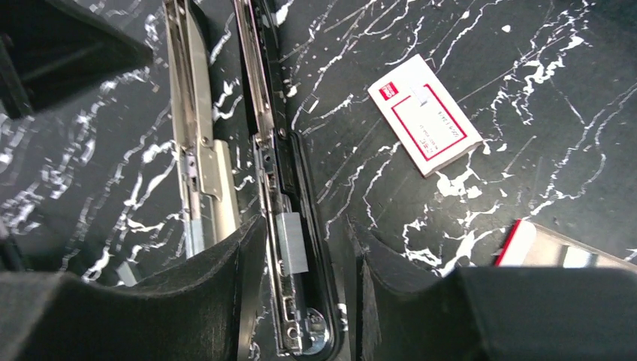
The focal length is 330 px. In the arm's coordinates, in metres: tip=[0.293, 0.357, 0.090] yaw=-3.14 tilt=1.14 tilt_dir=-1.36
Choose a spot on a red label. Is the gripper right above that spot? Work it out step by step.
Red label: pixel (387, 90)
Spot straight below the gripper: (350, 232)
Offset right in the image ≈ 0.032 m
Offset up in the image ≈ 0.088 m
Image right, in the arm's axes = (cos(yaw), sin(yaw)) = (cos(-3.14), sin(-3.14)) = (-1.000, -0.002)
Image up, in the arm's axes = (-sin(yaw), cos(yaw)) = (0.002, -1.000)
Move = offset right × image right + offset up × image up = 0.032 × (-1.000, -0.002) + 0.088 × (0.002, -1.000) = (-0.032, -0.088) m
Target = tip + move = (0.293, 0.357) + (-0.032, -0.088) = (0.261, 0.269) m
Distance to move = √((-0.032)² + (-0.088)²) = 0.094 m
Lined up (within 0.02 m)? 0.094 ≥ 0.02, so no
